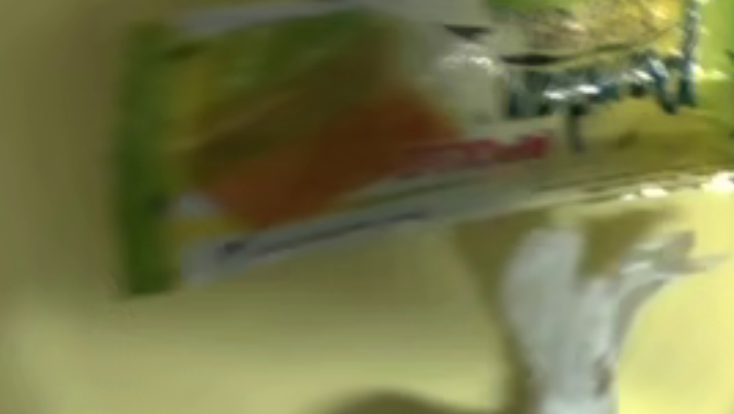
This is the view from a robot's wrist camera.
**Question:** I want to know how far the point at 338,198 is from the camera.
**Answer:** About 176 mm.

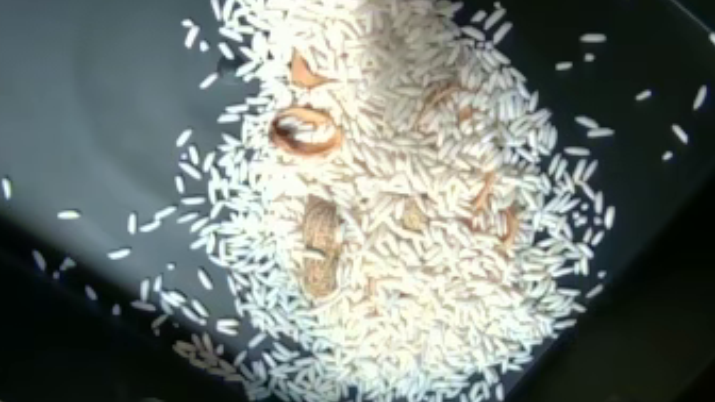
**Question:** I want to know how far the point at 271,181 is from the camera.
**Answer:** About 191 mm.

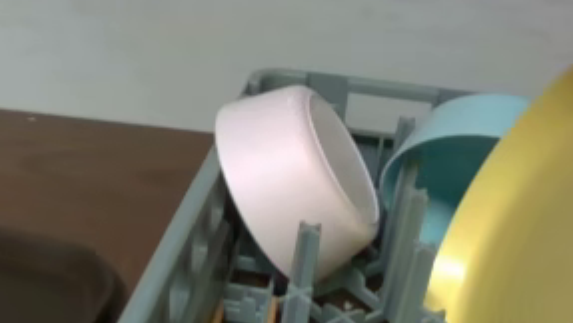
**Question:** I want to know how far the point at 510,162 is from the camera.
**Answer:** About 330 mm.

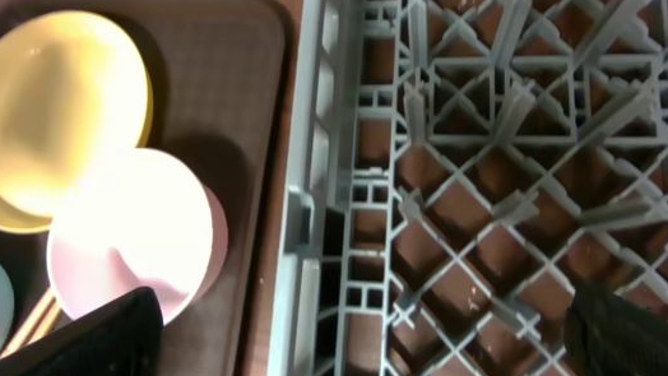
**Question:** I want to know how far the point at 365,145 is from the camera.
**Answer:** About 294 mm.

